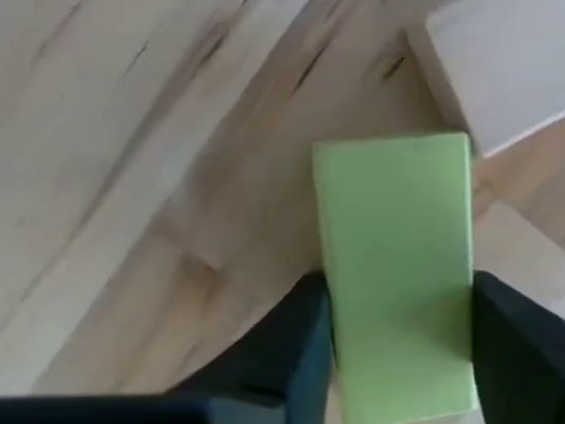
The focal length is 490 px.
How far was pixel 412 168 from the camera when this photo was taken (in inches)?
3.38

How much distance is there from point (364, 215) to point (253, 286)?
2.8 cm

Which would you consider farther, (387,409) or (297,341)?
(387,409)

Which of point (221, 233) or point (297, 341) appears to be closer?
point (297, 341)

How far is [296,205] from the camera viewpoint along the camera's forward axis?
9.6cm

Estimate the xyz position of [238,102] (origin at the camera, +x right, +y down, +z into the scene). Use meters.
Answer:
(-0.008, -0.020, 0.092)

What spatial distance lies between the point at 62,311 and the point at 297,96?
62mm

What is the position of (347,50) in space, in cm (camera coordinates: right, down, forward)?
(1.2, -3.0, 8.9)

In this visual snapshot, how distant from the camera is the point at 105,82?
3.60 inches

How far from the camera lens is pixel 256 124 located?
0.304ft

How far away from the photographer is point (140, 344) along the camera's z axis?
0.103 meters

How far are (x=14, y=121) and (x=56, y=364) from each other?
0.048 metres

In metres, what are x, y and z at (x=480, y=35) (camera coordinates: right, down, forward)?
(0.037, -0.033, 0.087)

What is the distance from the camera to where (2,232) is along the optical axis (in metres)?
0.098

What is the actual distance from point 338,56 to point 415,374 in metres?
0.063

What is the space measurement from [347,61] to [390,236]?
0.033 metres

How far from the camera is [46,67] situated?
9.1 cm

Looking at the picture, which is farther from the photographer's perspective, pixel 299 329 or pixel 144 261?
pixel 144 261

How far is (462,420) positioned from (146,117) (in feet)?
0.306

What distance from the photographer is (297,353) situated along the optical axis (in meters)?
0.072

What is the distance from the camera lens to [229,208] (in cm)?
9.6
